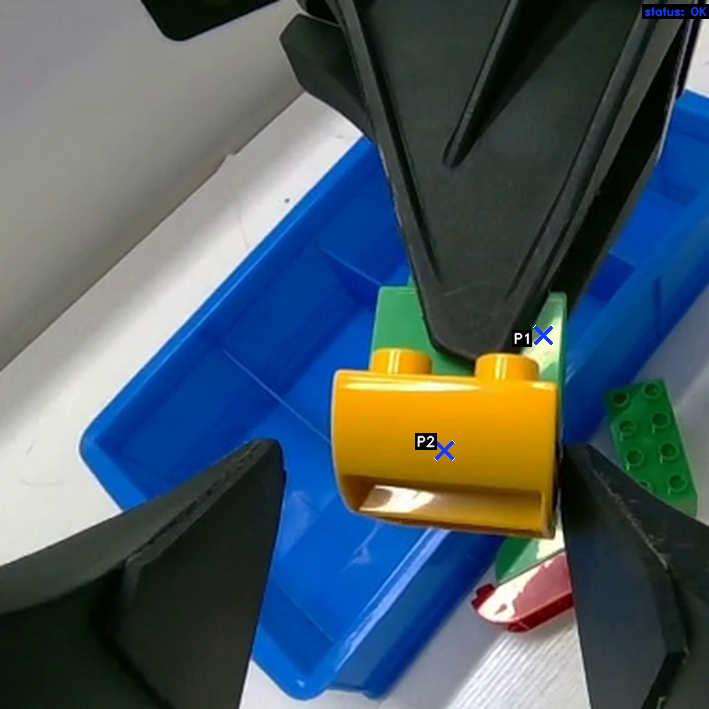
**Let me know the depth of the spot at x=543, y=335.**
I'd say 11.7 centimeters.

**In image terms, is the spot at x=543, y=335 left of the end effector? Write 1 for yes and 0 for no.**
0

